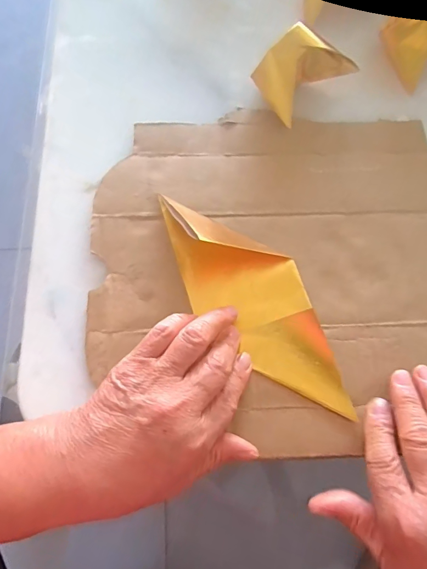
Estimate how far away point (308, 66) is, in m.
0.325
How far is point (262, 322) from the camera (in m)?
0.300
